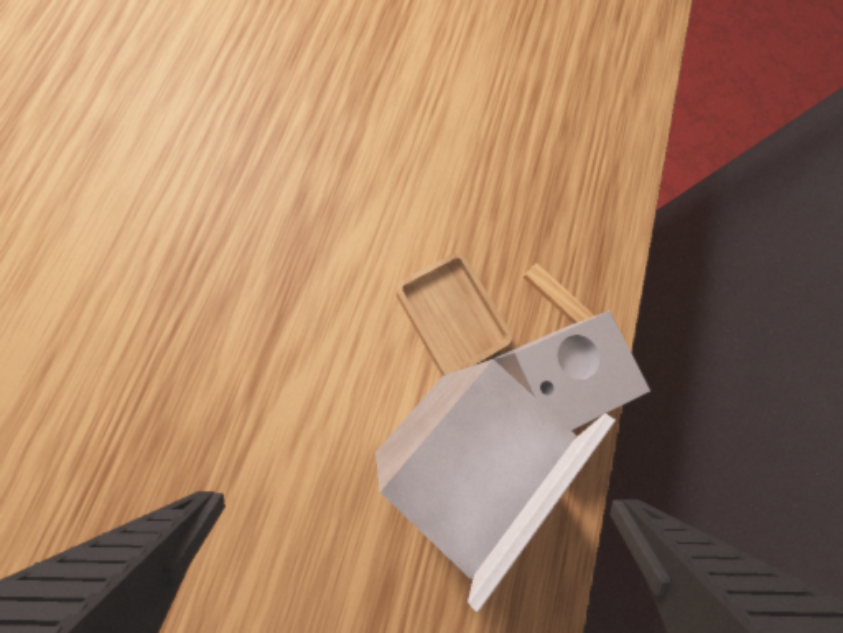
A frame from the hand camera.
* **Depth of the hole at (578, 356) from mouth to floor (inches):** 0.5
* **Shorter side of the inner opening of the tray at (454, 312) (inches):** 2.5
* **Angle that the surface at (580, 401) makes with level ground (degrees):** 0
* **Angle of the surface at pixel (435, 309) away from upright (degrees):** 90
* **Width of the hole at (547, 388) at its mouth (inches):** 0.4
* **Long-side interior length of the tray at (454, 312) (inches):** 3.5
